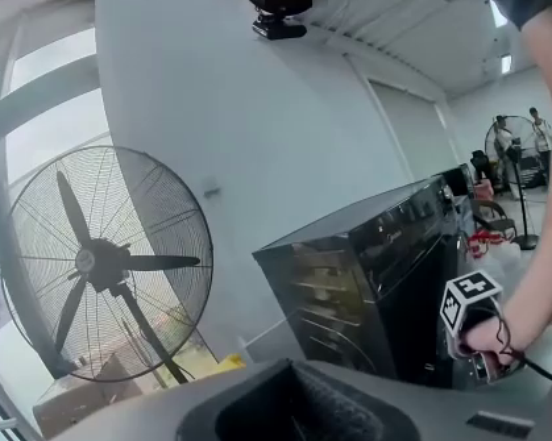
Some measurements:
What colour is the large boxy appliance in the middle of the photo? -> The large boxy appliance is black.
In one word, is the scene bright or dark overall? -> Bright
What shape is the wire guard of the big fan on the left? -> The wire guard of the fan is round.
Looking at this photo, what's the depth of the spot at (258, 292)? Roughly is fine. Write numbers in words. -> One thousand one hundred millimetres.
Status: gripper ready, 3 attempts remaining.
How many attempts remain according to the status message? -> There are 3 attempts remaining.
Of the two, the standing fan at (107, 267) and the spot at (223, 306), which is closest to the camera? -> The standing fan at (107, 267).
Quick one: depth of the spot at (332, 79)? Roughly is fine. Write numbers in words. -> One thousand eight hundred twenty-three millimetres.
